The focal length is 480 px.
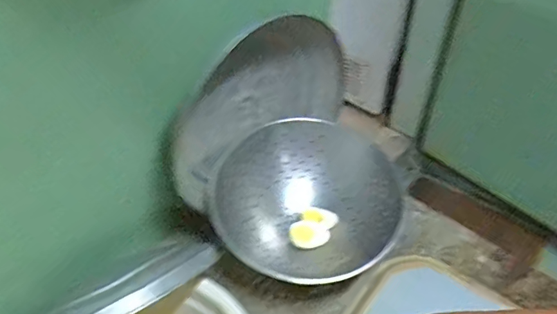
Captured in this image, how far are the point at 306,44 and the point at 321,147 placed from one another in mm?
147

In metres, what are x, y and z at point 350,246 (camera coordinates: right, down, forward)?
(0.093, 0.116, 0.617)

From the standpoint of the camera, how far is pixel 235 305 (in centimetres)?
50.1

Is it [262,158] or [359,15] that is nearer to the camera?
[262,158]

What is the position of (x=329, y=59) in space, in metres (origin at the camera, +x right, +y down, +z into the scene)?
(0.068, -0.130, 0.634)

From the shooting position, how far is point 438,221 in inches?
26.35

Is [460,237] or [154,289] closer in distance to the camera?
[154,289]

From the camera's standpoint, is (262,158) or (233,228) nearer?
(233,228)

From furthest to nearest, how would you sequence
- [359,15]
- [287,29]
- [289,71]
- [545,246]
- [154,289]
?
[359,15] > [545,246] > [289,71] > [287,29] > [154,289]

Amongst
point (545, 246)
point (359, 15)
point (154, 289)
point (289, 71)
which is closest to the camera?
point (154, 289)

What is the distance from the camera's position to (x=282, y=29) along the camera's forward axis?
1.827ft

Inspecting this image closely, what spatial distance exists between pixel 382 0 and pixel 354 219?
3.685ft

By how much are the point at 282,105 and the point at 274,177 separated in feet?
0.326

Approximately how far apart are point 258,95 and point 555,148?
3.214 feet

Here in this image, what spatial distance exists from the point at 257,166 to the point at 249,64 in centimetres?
15.0

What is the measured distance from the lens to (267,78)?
1.973 ft

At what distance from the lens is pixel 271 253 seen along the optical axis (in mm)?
595

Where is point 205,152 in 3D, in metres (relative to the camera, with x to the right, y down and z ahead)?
(-0.091, -0.005, 0.596)

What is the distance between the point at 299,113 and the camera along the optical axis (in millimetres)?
676

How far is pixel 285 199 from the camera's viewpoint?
663 mm

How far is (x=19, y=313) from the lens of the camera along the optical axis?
50.7cm

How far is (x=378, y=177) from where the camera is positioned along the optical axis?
0.630 metres

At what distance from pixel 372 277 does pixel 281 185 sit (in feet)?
0.564
